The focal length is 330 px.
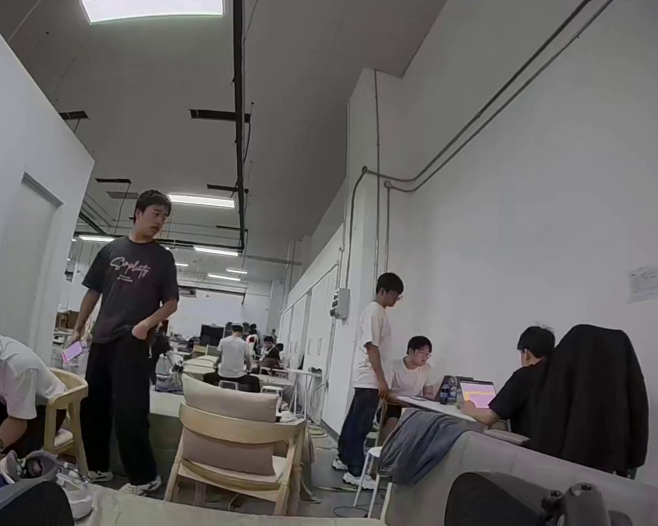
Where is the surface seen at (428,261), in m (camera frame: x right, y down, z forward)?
(1.107, -0.039, 3.624)

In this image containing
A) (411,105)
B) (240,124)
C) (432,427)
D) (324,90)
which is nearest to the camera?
(432,427)

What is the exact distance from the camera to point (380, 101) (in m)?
4.644

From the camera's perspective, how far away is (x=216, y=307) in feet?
24.666

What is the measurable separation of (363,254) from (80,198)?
3546mm

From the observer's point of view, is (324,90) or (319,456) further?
(324,90)

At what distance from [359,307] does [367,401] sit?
53.50 inches

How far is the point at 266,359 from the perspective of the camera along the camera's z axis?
22.082 ft

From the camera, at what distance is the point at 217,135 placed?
21.313 ft

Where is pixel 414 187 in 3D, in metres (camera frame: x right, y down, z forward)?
(1.135, -0.988, 4.237)

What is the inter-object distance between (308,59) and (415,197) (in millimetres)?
2726

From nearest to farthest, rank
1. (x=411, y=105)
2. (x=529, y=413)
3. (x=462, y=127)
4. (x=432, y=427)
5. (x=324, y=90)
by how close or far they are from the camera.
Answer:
1. (x=432, y=427)
2. (x=529, y=413)
3. (x=462, y=127)
4. (x=411, y=105)
5. (x=324, y=90)

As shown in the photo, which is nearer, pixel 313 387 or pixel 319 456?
pixel 319 456

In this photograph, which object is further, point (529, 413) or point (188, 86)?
point (188, 86)

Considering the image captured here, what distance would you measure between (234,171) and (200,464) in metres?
7.647

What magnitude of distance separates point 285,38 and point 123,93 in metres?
3.183

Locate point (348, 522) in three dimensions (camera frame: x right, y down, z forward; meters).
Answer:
(0.102, 0.794, 0.815)

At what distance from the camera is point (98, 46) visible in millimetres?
3700

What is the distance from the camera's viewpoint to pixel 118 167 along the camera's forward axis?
7.256m

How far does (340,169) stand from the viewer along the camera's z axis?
7576 millimetres

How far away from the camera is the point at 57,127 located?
2.480 meters

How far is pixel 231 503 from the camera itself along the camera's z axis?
1.522 m

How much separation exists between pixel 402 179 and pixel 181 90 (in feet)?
13.520
